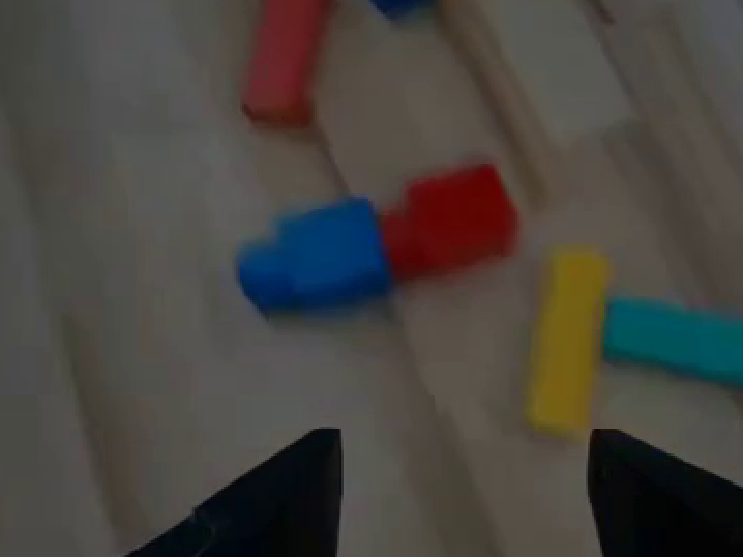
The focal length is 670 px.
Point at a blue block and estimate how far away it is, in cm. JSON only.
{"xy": [315, 268], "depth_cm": 25.7}
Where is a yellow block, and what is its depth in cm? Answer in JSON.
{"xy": [570, 338], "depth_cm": 26.2}
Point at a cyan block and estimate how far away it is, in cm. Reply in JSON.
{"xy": [735, 350], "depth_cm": 25.9}
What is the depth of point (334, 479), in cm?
9.6
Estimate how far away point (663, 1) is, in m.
0.32
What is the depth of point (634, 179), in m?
0.29
